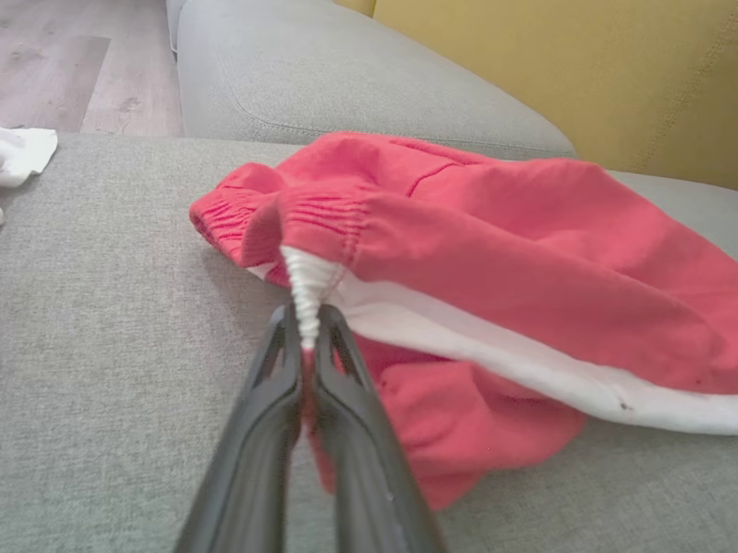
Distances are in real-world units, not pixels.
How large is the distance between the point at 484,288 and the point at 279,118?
0.451 meters

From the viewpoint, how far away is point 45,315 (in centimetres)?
16.0

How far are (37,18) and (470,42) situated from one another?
2056 millimetres

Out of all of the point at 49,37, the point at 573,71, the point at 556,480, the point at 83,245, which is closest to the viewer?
the point at 556,480

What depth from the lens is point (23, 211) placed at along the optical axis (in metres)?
0.209

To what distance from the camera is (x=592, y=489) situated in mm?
171

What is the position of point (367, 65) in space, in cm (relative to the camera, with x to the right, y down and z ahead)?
(-0.3, -32.9, 70.8)

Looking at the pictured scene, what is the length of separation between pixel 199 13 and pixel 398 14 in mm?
608

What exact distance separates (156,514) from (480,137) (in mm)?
624

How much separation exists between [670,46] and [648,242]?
60.4cm

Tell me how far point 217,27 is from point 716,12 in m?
0.784

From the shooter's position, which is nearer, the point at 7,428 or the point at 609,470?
the point at 7,428

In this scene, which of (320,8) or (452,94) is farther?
(320,8)

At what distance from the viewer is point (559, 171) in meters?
0.232

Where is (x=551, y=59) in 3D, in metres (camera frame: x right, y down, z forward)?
(0.326, -0.394, 0.858)

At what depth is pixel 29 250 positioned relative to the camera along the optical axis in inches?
7.33

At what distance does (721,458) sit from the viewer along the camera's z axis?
0.666 feet

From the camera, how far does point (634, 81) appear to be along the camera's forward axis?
72.3 cm

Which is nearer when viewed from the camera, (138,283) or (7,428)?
(7,428)

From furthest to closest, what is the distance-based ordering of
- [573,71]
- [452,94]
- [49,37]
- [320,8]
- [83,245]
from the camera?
[49,37], [320,8], [573,71], [452,94], [83,245]

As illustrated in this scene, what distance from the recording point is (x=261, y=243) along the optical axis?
0.494 ft

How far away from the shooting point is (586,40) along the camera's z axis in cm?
79.5

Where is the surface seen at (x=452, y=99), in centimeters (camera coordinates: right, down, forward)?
(12.1, -26.1, 68.5)
